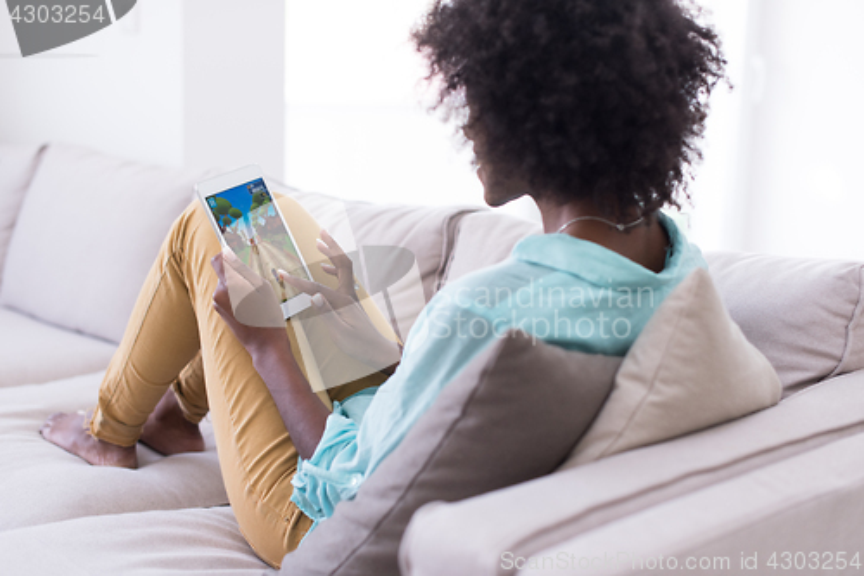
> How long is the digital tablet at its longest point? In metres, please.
That's around 0.20 m.
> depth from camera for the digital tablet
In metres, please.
Roughly 1.60 m.
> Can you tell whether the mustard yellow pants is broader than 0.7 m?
nope
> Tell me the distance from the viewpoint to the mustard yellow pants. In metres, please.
1.54 m.
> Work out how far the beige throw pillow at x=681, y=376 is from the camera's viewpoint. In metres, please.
About 1.24 m from the camera.
